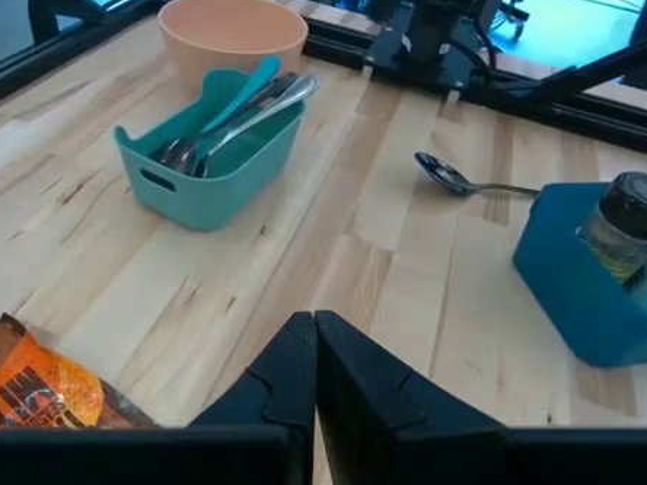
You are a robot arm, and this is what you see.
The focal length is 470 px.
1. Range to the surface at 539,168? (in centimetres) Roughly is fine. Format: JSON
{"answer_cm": 52}
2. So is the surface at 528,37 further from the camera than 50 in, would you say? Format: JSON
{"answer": true}
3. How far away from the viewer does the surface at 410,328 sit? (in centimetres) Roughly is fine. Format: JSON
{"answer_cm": 34}
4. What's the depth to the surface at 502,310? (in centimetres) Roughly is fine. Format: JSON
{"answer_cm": 36}
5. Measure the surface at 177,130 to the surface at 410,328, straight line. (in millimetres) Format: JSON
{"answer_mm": 255}
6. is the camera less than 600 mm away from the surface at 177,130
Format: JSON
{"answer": true}
